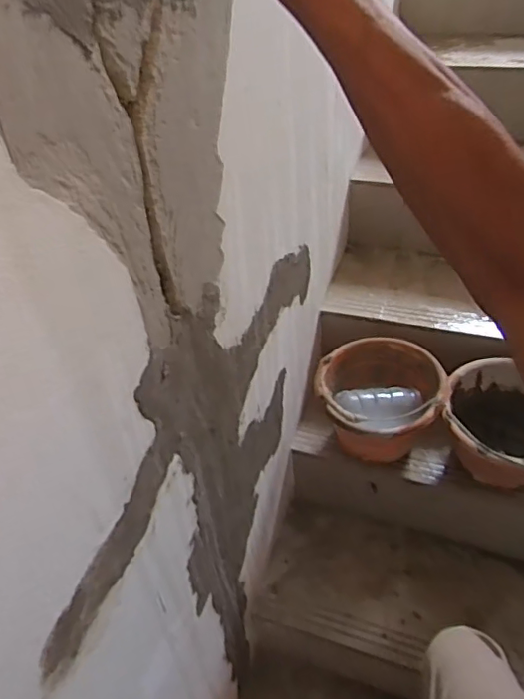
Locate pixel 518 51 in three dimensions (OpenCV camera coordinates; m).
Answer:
(0.612, -0.712, 1.327)

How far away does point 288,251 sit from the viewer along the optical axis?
2.980ft

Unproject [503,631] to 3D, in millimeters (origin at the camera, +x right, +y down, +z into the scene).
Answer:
(450, 526, 1035)

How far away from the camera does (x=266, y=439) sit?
98.3 cm

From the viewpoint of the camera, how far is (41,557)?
0.431m

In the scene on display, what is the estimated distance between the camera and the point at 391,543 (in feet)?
3.673

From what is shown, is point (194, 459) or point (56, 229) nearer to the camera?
point (56, 229)

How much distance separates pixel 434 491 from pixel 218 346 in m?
0.610

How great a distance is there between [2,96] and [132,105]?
141 mm

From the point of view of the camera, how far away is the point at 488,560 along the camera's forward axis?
1.088 m

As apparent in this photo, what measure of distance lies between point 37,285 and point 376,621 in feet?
3.062

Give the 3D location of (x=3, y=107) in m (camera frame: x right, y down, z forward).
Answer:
(-0.151, -0.142, 0.325)

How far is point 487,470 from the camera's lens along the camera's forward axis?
100.8 cm

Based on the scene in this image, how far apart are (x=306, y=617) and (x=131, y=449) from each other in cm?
68.8

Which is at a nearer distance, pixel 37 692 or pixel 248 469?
pixel 37 692

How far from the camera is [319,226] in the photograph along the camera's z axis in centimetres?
107.8

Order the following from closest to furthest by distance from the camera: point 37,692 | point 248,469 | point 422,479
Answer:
point 37,692, point 248,469, point 422,479

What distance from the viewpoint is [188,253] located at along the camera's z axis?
579 millimetres

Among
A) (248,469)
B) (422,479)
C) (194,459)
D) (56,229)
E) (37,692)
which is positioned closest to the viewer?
(56,229)

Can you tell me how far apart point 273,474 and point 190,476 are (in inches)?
16.00

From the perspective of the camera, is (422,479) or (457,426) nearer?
(457,426)

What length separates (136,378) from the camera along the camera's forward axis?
0.520 m

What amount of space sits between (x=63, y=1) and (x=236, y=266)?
379mm
